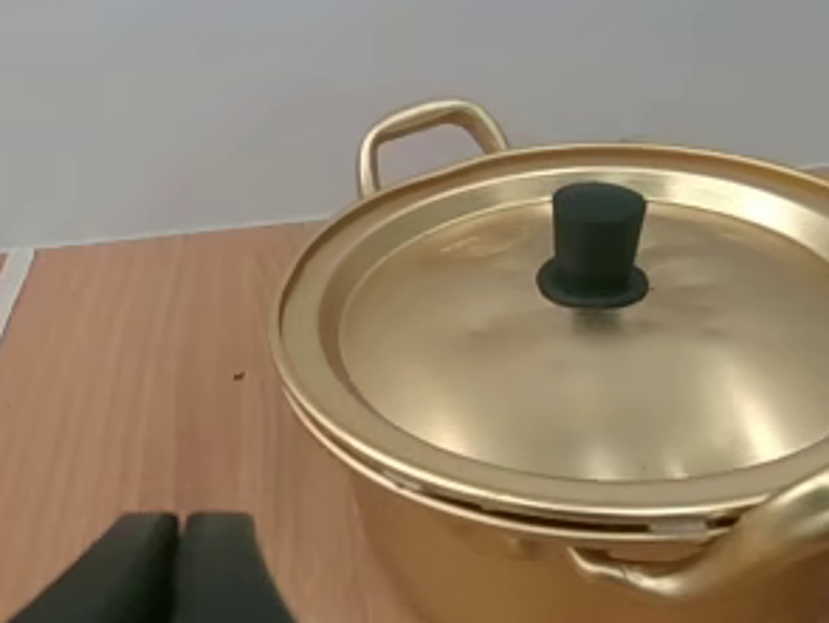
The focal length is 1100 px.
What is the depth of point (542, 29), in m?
0.454
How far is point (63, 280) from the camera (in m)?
0.480
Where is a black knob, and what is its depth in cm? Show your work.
Position in the image: (596, 241)
Endpoints: (592, 181), (592, 308)
Apparent size = 308 - 181 = 127 px
Real size ≈ 3.2 cm
Depth = focal length · real size / apparent size = 1100 · 3.2 / 127 = 27.7 cm
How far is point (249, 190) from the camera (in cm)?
49.4
